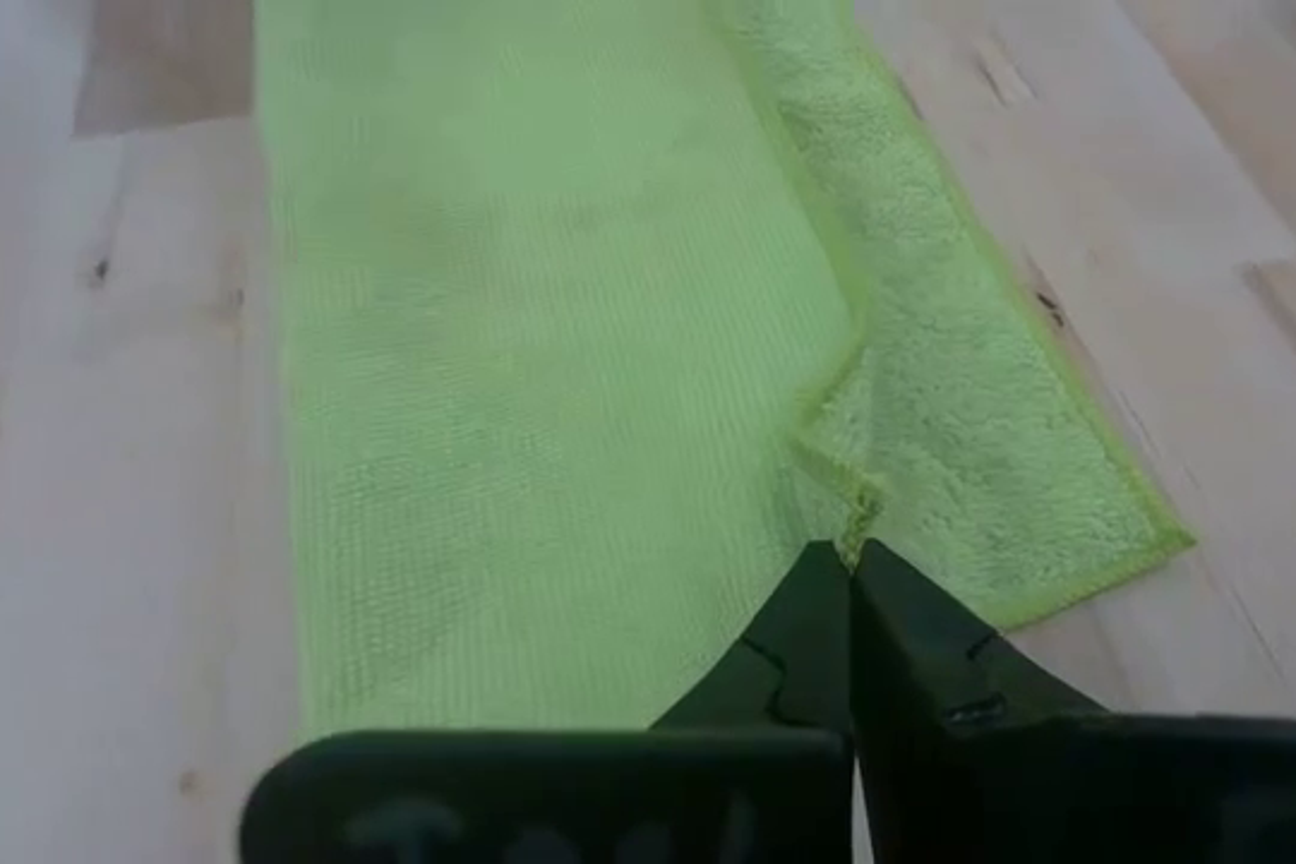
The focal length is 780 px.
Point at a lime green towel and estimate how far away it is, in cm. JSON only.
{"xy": [670, 351], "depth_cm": 18.1}
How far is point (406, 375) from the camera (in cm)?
17.7
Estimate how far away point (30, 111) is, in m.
0.214
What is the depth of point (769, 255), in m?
0.194
